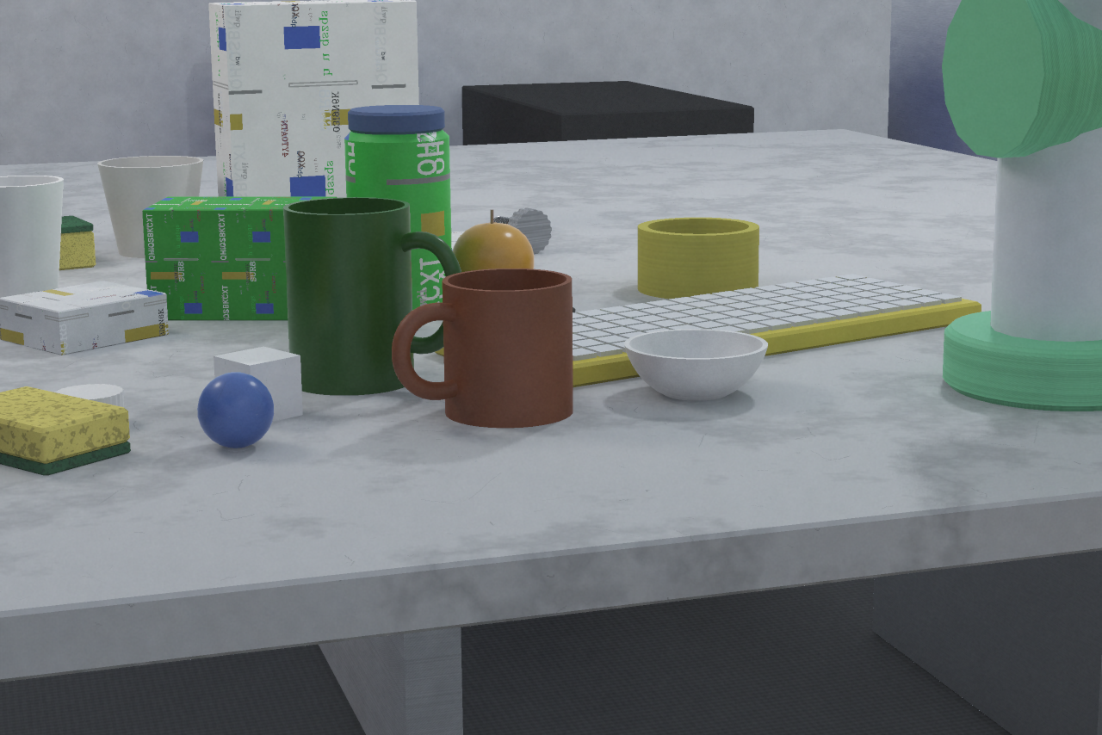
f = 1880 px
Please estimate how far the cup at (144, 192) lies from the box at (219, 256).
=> 28.1 centimeters.
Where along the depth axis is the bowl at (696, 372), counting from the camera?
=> 105.4 centimeters.
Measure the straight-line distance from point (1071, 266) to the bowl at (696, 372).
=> 21.8 centimeters.
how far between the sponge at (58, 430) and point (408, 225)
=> 26.0 centimeters.
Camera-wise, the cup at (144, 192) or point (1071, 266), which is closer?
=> Point (1071, 266).
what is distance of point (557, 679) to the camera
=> 310.4 centimeters.
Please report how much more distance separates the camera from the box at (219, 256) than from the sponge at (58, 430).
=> 36.7 centimeters.
